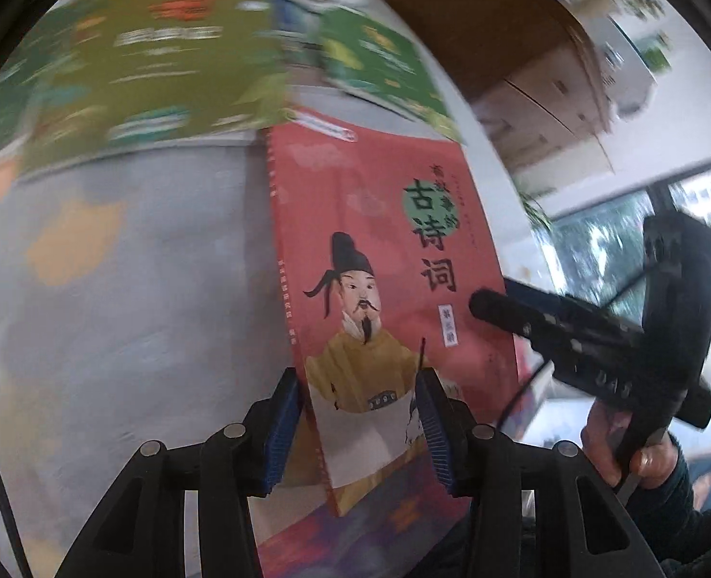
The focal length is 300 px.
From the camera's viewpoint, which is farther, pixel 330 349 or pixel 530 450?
pixel 330 349

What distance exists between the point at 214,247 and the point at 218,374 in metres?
0.061

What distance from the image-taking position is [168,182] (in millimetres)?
122

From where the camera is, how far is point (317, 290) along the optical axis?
0.465 feet

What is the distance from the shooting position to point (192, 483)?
0.197ft

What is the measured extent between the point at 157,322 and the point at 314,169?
0.116m

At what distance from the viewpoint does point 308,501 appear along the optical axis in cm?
12.6

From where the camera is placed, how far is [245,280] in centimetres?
13.7

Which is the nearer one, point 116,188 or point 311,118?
point 116,188

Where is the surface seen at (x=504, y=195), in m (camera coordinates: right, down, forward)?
(0.187, -0.119, 0.325)

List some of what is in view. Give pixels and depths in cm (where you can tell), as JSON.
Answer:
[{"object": "olive-green book", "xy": [145, 65]}, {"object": "red book", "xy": [386, 228], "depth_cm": 17.5}, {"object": "grey cloth", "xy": [121, 291], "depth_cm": 10.2}, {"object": "green book", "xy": [380, 65], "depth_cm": 23.5}]

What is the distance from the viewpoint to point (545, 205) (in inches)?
54.38

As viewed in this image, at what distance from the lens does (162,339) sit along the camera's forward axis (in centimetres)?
11.0

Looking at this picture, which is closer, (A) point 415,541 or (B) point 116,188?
(B) point 116,188

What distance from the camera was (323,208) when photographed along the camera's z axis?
0.155 metres

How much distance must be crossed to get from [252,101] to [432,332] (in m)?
0.179

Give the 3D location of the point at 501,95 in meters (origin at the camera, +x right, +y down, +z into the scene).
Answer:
(0.253, -0.341, 0.389)

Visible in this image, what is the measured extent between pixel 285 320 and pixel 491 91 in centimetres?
48.1
